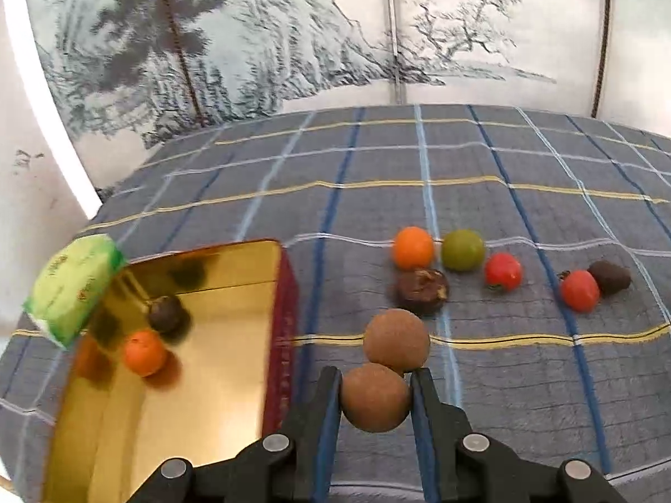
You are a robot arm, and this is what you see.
Identify whichever of the green fruit at x=463, y=245 and the small brown round fruit at x=374, y=393 lies farther from the camera. Reply in plain English.
The green fruit lies farther out.
Determine the physical width of the green fruit at x=463, y=245. In centimetres, please. Round it. Reply in plain English.
Something like 4 centimetres.
depth of the dark brown fruit at x=612, y=278
In centimetres, please. Round it. Reply in plain English.
Around 24 centimetres.
